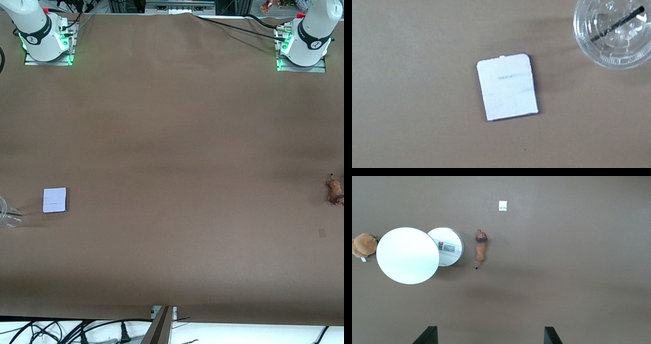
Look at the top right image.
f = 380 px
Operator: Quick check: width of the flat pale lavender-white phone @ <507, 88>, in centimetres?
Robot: 7.6
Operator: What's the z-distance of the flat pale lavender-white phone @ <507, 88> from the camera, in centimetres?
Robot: 53.3
